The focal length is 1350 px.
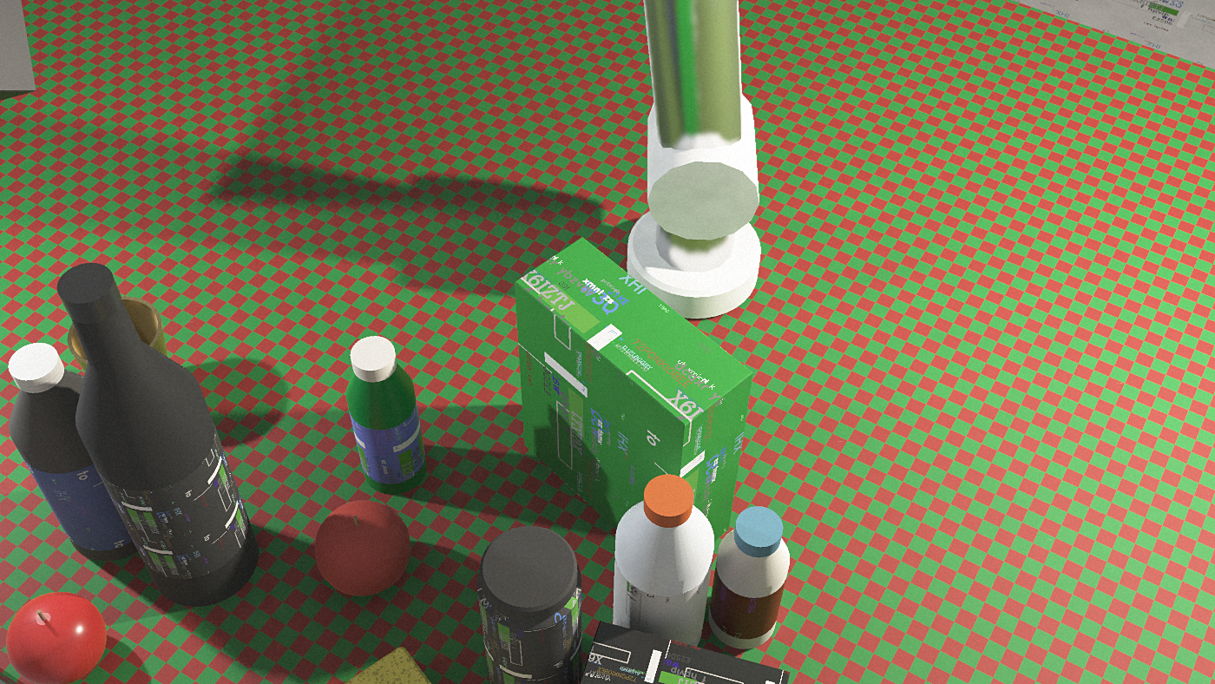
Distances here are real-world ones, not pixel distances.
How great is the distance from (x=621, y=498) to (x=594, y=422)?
0.226 ft

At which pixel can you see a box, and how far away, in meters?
(625, 388), 0.855 meters

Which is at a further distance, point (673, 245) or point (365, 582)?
point (673, 245)

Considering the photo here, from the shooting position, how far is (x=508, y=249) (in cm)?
117.1

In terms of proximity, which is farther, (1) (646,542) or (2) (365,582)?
(2) (365,582)

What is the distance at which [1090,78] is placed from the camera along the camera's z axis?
1324 mm

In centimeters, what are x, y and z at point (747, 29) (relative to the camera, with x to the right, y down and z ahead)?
(14.2, -31.7, 136.6)

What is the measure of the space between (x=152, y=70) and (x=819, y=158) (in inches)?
25.58

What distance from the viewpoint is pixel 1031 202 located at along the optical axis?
121.4cm

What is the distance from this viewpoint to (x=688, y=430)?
82.9 cm

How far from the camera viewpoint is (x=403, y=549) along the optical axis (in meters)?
0.935

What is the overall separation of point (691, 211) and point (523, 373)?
18.8 centimetres

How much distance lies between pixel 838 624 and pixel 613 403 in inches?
9.24

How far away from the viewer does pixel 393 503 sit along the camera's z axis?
100.7 cm

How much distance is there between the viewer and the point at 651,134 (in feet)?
3.471

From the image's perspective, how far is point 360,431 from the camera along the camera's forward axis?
95.7cm

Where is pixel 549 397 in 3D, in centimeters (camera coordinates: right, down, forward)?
(-4.1, 4.0, 95.4)

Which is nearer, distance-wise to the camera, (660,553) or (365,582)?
(660,553)
